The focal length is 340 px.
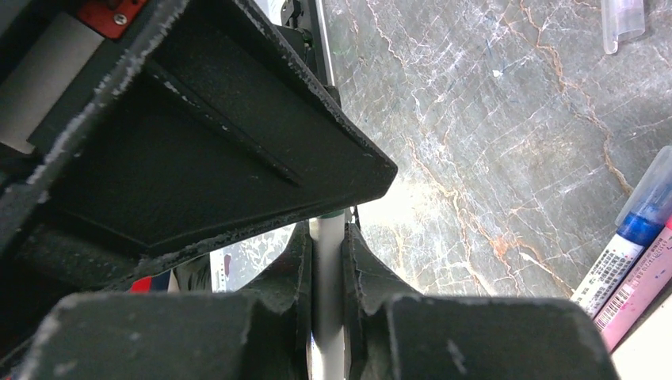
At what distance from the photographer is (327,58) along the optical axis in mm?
373

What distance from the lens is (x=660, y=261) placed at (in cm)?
13.8

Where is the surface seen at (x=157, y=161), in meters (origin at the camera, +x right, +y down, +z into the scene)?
(-0.040, -0.007, 0.078)

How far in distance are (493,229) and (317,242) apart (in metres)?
0.140

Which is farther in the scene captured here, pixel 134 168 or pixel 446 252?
pixel 446 252

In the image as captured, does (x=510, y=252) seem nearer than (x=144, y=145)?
No

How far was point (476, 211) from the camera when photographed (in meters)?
0.220

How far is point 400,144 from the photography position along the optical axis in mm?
278

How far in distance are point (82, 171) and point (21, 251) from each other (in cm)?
1.8

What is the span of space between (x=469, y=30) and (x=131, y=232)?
0.230m

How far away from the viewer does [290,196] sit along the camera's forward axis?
0.098 m

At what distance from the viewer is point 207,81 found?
3.20 inches

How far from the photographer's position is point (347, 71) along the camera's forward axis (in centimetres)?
34.1

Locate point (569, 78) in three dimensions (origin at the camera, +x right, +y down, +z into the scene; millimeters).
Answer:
(121, -58, 174)

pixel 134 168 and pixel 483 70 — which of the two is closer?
pixel 134 168

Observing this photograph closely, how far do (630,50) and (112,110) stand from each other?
0.204 meters

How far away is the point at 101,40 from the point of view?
0.070 m
